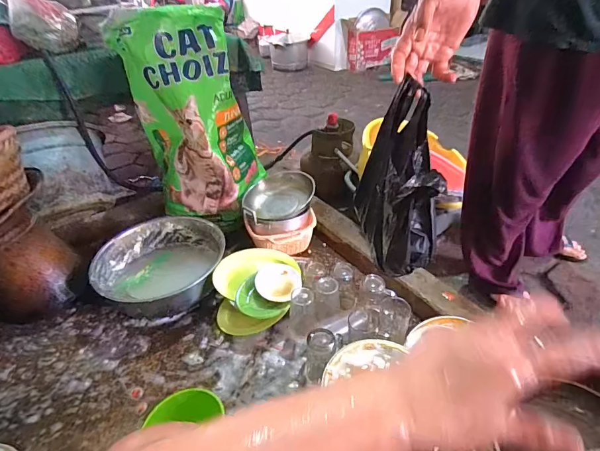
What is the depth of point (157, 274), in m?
1.07
